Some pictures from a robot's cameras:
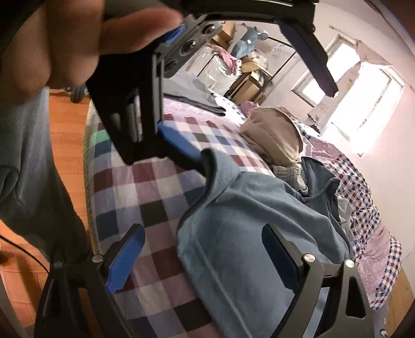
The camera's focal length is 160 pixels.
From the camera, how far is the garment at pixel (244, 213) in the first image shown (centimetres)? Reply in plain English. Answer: Its depth is about 17.1 centimetres.
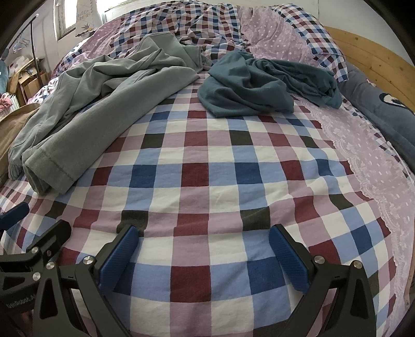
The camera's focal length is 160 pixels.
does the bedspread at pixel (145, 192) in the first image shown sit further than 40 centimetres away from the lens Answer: no
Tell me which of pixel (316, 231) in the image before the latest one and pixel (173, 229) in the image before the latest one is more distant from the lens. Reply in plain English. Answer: Pixel (316, 231) in the image before the latest one, by depth.
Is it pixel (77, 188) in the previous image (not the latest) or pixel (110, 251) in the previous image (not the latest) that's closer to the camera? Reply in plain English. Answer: Pixel (110, 251) in the previous image (not the latest) is in front.
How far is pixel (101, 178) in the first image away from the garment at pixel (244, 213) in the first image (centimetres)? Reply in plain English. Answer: That's roughly 16.0 centimetres.
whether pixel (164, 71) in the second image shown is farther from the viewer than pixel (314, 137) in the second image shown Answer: yes
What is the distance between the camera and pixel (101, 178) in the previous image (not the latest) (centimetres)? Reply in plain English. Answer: Roughly 14.4 centimetres.
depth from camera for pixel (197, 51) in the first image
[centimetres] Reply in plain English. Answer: About 100.9 centimetres.
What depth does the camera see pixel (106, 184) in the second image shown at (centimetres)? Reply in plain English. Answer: Somewhere near 13.5 centimetres.
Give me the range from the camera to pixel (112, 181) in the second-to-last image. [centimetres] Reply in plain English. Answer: Depth: 14.6 centimetres.
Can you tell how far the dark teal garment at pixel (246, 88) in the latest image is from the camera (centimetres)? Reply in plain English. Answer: The depth is 20.2 centimetres.
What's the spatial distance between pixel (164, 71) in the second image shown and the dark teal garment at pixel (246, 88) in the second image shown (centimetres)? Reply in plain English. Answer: That's roughly 13.7 centimetres.
